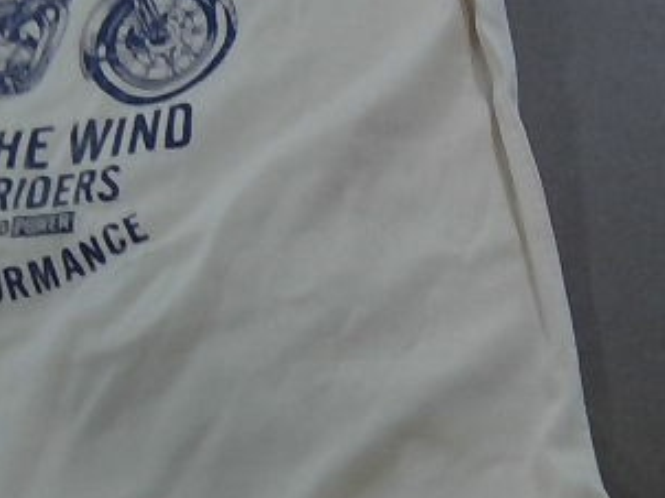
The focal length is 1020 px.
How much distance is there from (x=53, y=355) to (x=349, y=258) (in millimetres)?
90

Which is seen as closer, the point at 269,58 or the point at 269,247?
the point at 269,247

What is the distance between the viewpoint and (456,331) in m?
0.277

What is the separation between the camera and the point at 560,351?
0.878 feet

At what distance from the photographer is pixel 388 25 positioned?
1.068 ft

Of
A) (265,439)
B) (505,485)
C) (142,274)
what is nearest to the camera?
(505,485)

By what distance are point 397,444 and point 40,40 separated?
187mm

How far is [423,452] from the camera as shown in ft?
0.868

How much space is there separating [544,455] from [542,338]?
0.032m

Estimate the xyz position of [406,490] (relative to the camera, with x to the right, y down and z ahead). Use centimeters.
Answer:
(1.9, 6.3, 26.1)

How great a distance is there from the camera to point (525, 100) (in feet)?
0.998

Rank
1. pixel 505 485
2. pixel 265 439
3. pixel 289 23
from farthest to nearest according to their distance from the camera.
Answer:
pixel 289 23 → pixel 265 439 → pixel 505 485

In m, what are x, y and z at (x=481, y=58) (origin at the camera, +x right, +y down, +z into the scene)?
(0.046, -0.059, 0.315)

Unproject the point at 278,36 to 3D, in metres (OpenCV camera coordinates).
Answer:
(-0.016, -0.066, 0.327)

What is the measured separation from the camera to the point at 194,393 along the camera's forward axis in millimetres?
288

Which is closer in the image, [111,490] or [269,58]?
[111,490]

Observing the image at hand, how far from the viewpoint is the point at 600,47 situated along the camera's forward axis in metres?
0.305

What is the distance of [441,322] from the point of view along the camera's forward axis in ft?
0.915

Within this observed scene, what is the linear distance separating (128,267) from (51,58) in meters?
0.087

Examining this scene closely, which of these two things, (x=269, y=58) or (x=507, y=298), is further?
(x=269, y=58)

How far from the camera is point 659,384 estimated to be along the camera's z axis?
0.845ft

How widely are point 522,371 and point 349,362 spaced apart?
48 mm

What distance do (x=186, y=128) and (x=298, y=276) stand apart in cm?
6.4
